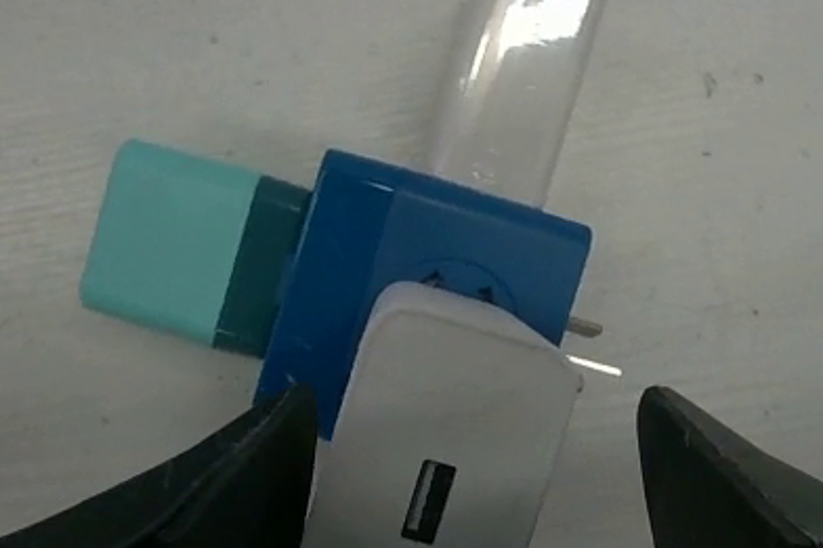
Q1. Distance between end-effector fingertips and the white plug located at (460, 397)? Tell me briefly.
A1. The gap from the gripper tips to the white plug located at (460, 397) is around 33mm.

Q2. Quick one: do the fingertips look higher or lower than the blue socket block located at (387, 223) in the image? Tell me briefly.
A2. In the image, the fingertips appear lower than the blue socket block located at (387, 223).

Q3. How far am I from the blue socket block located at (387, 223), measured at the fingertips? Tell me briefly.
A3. The distance from the fingertips to the blue socket block located at (387, 223) is 43mm.

